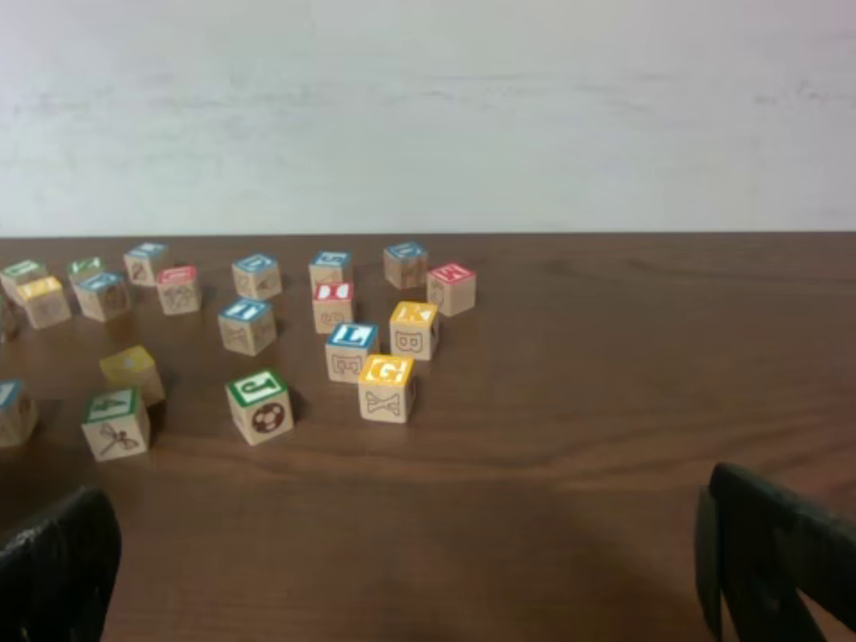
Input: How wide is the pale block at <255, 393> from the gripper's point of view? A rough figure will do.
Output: 36 mm.
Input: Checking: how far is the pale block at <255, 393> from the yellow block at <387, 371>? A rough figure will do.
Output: 80 mm.
